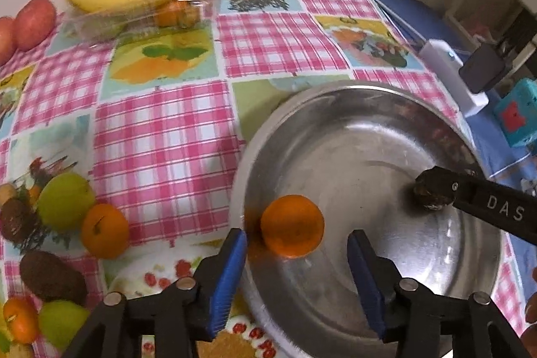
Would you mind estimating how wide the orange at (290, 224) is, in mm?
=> 38 millimetres.
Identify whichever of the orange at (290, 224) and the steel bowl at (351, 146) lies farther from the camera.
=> The steel bowl.
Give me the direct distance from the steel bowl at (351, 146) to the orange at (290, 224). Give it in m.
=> 0.097 metres.
